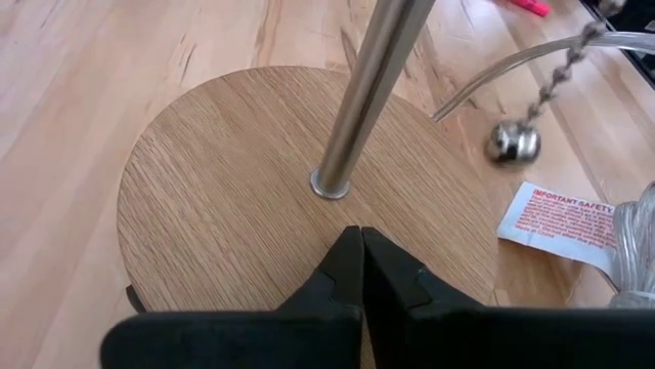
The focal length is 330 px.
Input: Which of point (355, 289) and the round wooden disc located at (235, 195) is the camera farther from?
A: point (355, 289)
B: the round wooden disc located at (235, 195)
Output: B
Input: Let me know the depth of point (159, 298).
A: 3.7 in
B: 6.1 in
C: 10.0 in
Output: A
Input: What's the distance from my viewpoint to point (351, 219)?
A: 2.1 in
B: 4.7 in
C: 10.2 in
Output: B
